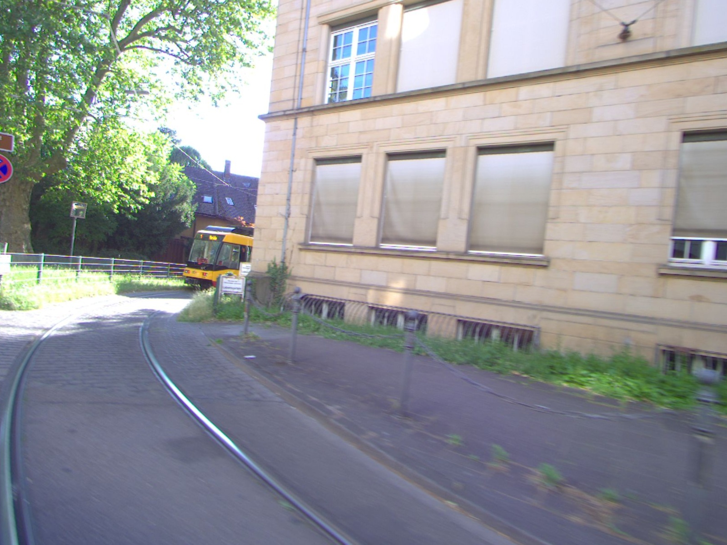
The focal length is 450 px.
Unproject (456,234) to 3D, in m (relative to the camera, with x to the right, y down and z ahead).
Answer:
(2.28, -0.90, 11.08)

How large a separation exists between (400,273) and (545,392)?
19.9 ft

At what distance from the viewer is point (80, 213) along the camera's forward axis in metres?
21.4

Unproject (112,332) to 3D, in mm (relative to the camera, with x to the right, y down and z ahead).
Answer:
(-4522, 1034, 7958)

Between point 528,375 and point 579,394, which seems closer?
point 579,394

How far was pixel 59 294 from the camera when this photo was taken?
1116 cm

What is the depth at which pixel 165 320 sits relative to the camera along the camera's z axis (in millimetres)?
10089

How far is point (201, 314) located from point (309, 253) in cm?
396

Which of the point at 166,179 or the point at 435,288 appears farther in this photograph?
the point at 166,179

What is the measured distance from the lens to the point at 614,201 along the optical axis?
9.32m

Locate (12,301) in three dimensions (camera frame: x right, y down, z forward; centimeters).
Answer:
(-722, 57, 906)

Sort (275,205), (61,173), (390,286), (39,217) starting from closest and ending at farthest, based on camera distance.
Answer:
(390,286)
(275,205)
(61,173)
(39,217)

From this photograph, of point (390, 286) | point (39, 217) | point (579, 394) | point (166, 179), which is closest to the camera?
point (579, 394)

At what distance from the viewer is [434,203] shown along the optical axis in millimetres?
11694

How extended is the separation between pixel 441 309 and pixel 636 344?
4.14 meters

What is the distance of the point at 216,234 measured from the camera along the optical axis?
877 inches

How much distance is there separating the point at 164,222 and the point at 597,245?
955 inches

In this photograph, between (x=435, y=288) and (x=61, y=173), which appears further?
(x=61, y=173)

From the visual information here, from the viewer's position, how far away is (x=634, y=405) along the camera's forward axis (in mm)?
5988

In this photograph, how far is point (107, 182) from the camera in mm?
23421

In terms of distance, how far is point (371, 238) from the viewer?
12399 millimetres

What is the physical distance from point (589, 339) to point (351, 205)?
7.09m

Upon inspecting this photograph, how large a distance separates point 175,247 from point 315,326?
25.3 metres
